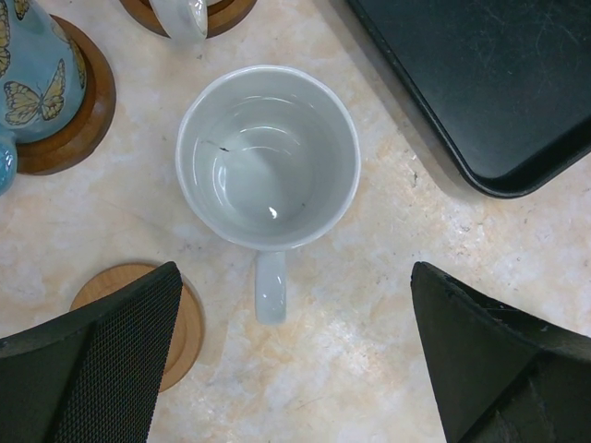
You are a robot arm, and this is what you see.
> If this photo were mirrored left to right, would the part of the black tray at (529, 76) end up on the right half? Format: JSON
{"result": "no"}
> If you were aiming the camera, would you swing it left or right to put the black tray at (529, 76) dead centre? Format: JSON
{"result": "right"}
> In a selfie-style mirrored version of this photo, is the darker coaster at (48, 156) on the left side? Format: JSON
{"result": "no"}
